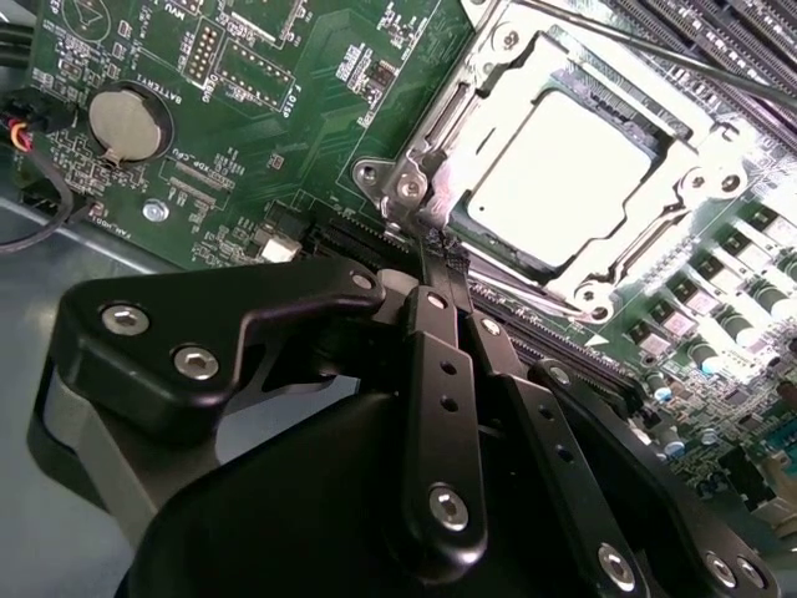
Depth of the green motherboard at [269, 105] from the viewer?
Around 140mm.
